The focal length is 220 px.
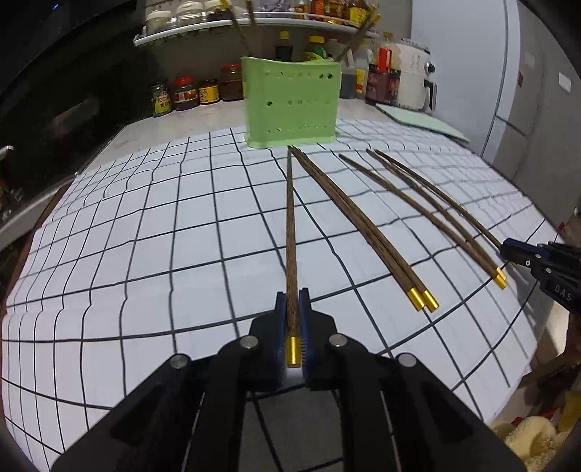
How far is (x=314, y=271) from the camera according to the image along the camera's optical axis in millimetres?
150

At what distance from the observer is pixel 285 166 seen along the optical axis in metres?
0.252

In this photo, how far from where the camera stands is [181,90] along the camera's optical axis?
1.703 feet

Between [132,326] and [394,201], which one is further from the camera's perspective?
[394,201]

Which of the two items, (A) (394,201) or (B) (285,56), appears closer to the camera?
(A) (394,201)

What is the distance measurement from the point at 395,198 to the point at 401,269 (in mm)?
100

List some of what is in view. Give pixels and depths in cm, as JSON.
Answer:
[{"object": "gridded white cloth", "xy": [145, 254], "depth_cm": 15.4}, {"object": "green perforated holder", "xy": [292, 101], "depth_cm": 25.8}, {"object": "holder stand jars", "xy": [185, 94], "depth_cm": 53.2}]

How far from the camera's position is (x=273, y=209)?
0.640ft

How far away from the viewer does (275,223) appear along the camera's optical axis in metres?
0.182

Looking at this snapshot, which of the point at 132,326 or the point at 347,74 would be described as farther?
the point at 347,74

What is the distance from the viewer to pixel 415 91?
59.8cm

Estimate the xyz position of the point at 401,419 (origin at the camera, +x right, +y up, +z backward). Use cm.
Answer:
(3.0, -4.8, -4.1)

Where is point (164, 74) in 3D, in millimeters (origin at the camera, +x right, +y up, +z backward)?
(-418, 568, -494)

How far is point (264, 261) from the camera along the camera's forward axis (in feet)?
0.505

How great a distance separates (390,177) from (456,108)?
76.0 centimetres

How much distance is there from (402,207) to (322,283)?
127 mm

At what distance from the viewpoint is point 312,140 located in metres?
0.307

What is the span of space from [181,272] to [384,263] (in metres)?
0.147
